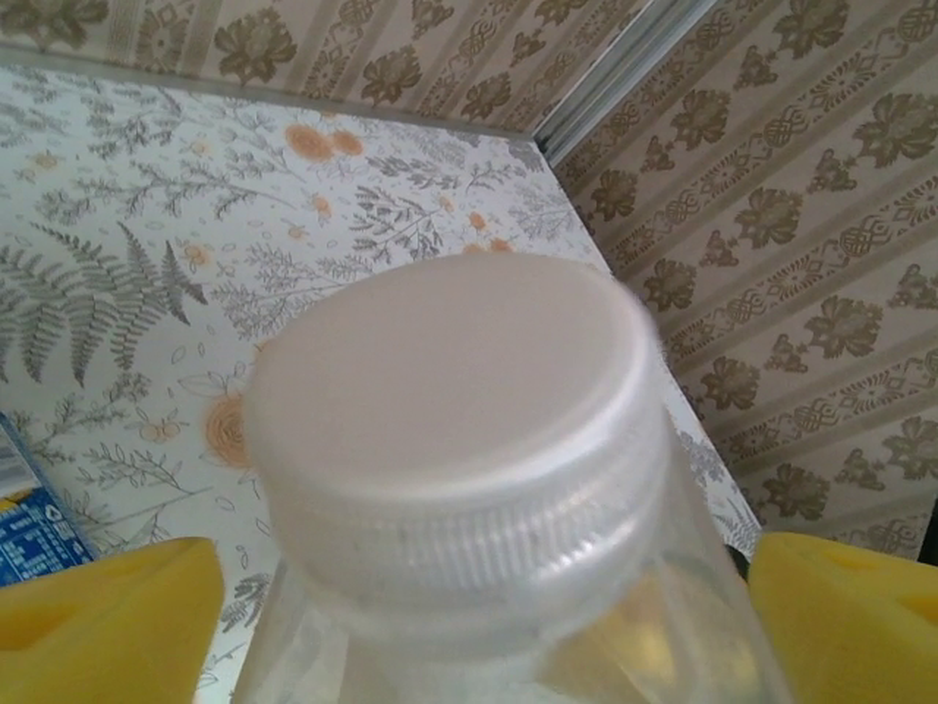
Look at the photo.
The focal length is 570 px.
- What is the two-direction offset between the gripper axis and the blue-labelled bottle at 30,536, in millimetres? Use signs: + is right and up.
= [-163, -77]
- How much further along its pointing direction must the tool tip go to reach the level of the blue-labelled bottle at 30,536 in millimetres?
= 86
